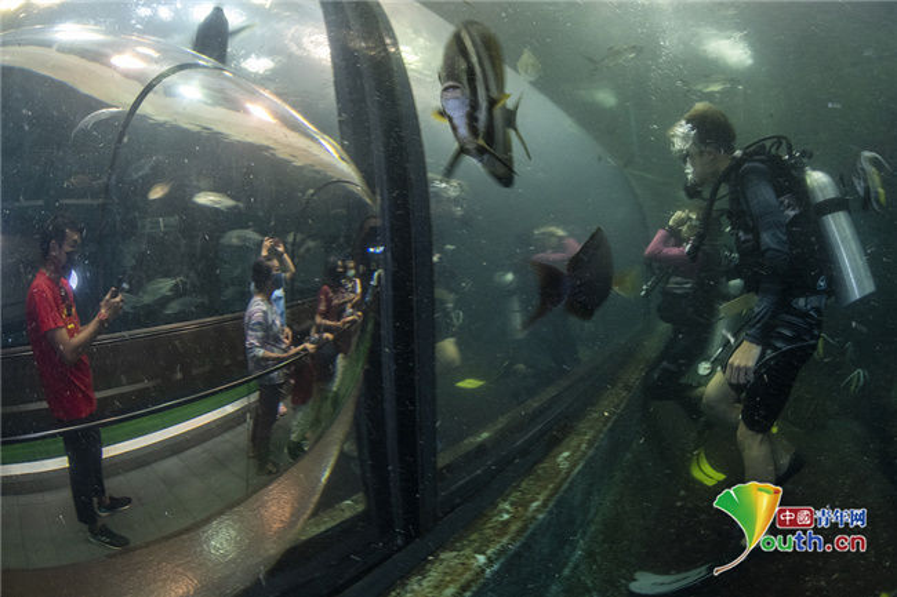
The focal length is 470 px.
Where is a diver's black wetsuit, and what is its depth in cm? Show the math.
Position in the image: (776, 287)
Edges: (765, 166), (767, 430)
Size in pixels = √((767 − 765)² + (430 − 166)²) = 264 px
True size ≈ 96.1 cm
Distance = focal length × true size / size in pixels = 470 × 96.1 / 264 = 171.1 cm
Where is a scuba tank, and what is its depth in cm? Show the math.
Position in the image: (817, 206)
Edges: (745, 146), (874, 291)
Size in pixels = √((874 − 745)² + (291 − 146)²) = 194 px
True size ≈ 71.1 cm
Distance = focal length × true size / size in pixels = 470 × 71.1 / 194 = 172.3 cm
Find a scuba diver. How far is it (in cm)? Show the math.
Position in the image: (770, 270)
Edges: (759, 144), (784, 480)
Size in pixels = √((784 − 759)² + (480 − 144)²) = 337 px
True size ≈ 124.2 cm
Distance = focal length × true size / size in pixels = 470 × 124.2 / 337 = 173.2 cm
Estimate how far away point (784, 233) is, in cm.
167.5
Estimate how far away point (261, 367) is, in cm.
152.8
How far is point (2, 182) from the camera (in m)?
1.360
